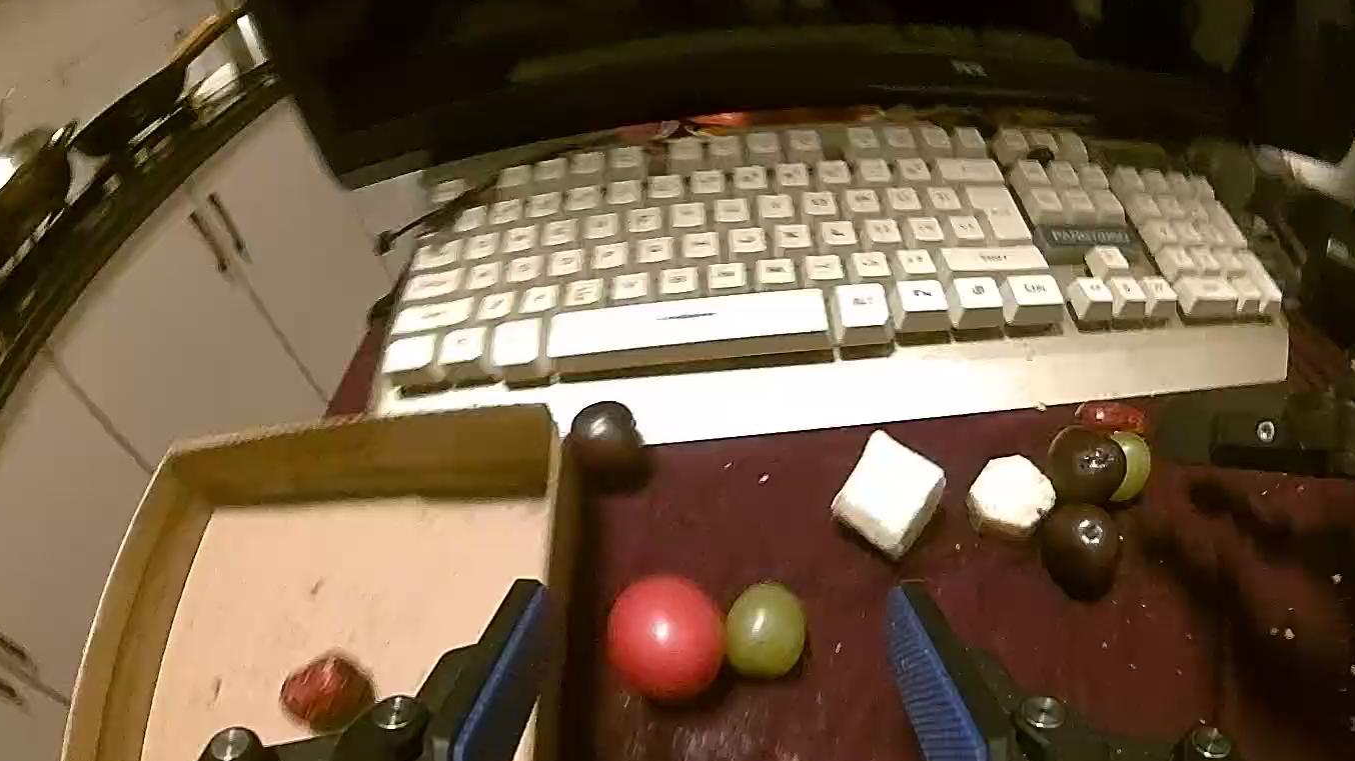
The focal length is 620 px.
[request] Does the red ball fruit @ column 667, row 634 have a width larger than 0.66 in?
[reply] Yes.
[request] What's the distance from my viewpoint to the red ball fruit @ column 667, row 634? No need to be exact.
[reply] 6 in.
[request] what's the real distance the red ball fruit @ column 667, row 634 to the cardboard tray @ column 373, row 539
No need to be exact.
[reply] 5 in.
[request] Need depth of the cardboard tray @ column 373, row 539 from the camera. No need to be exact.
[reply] 8 in.
